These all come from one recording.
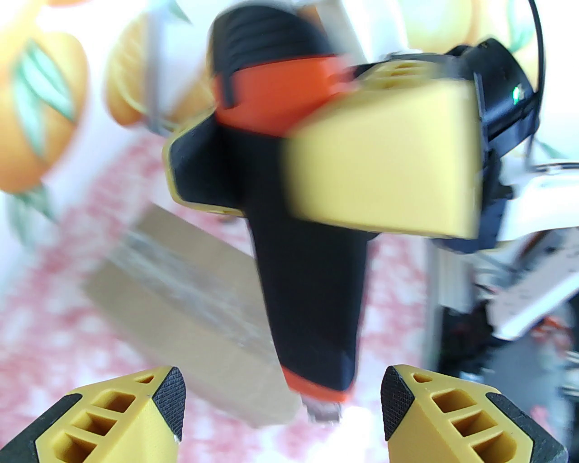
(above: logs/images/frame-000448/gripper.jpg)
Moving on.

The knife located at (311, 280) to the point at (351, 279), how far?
1.1 cm.

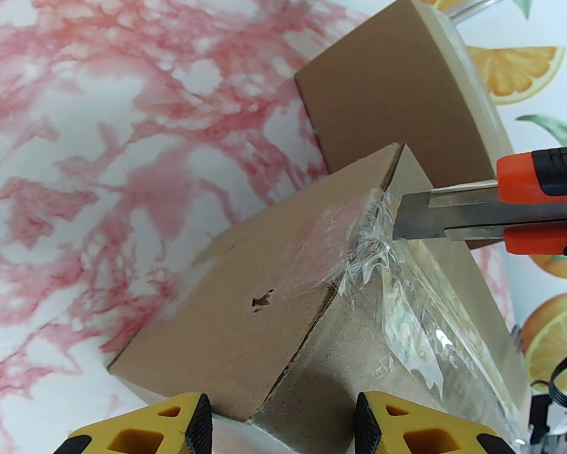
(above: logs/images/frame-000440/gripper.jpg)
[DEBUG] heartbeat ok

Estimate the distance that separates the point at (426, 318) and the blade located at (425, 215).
3.8 cm.

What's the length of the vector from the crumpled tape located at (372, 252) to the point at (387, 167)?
4.0 cm.

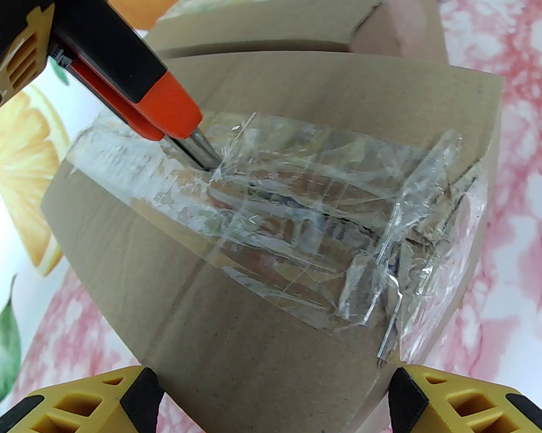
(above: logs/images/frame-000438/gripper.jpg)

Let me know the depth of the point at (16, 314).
41.8 cm.

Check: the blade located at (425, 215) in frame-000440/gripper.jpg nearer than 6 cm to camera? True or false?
False.

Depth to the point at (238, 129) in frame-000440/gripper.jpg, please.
31.2 cm.

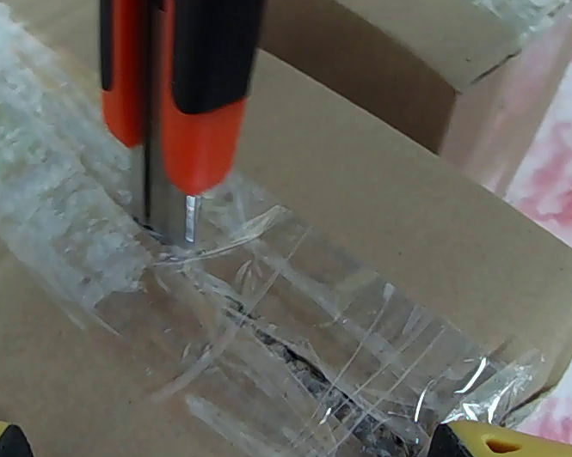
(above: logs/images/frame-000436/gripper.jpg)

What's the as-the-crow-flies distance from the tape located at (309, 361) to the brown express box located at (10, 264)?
6.7 cm.

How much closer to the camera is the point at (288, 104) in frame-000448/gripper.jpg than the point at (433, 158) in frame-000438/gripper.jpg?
2.1 cm.

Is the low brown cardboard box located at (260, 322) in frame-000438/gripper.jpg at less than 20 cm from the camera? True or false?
True.

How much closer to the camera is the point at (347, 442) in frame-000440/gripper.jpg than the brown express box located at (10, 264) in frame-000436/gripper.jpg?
2.9 cm.

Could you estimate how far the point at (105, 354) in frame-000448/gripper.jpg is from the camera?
34.6 cm.

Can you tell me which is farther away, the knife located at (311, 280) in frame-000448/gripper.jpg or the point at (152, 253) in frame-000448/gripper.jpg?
The point at (152, 253) in frame-000448/gripper.jpg.

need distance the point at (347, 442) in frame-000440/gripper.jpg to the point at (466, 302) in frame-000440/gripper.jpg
8.8 cm.

